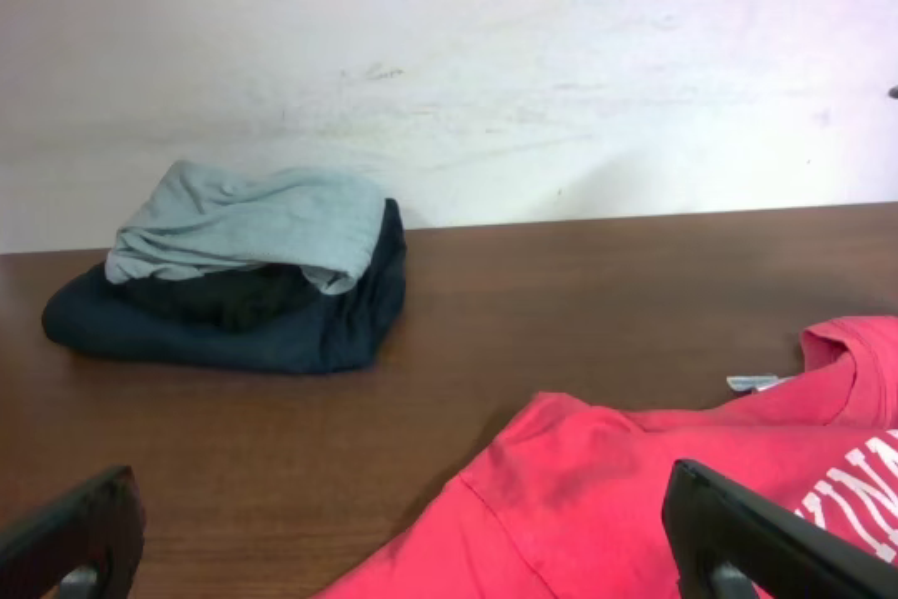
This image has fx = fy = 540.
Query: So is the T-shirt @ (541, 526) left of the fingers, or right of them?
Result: right
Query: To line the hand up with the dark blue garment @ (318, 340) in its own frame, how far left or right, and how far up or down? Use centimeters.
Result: 6.4 left / 12.8 down
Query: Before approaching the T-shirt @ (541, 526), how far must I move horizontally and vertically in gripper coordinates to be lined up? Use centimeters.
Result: 6.7 right / 14.3 down
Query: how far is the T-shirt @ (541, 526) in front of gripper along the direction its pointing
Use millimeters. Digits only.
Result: 118
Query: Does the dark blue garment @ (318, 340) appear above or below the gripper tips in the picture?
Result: above
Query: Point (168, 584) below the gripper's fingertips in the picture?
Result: yes
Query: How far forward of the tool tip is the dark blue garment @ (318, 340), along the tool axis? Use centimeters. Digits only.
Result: 27.1
